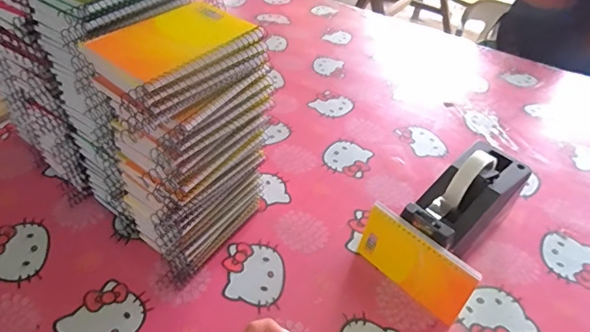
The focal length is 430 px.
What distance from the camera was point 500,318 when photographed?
50.7 cm

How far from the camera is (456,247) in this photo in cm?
50.1

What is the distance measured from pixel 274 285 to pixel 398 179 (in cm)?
26.3

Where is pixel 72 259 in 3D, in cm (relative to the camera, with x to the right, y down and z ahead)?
(-25.7, 10.7, 49.8)

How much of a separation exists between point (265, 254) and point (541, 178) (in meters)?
0.460

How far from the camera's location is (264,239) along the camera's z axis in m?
0.551

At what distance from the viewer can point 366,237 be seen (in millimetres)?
536

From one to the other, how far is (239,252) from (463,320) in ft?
0.862

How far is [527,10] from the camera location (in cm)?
154.9

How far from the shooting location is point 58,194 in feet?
1.834

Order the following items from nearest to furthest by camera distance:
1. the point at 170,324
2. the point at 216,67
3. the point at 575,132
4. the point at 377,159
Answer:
the point at 216,67
the point at 170,324
the point at 377,159
the point at 575,132

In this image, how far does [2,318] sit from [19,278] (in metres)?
0.047

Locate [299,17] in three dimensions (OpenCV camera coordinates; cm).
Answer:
(1.1, -38.6, 110.3)

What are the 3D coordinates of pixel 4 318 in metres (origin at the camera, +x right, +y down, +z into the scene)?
(-0.297, 0.155, 0.443)

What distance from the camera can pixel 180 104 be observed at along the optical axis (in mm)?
345

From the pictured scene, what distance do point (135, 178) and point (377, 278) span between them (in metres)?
0.301

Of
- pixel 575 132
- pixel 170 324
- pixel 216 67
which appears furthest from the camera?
pixel 575 132

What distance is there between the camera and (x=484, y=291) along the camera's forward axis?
53.0 centimetres

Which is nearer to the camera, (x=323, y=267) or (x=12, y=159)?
(x=323, y=267)

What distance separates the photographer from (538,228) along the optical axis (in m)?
0.616

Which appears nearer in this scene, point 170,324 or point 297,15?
point 170,324

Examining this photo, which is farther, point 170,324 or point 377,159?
point 377,159

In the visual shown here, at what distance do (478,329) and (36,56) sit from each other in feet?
1.830
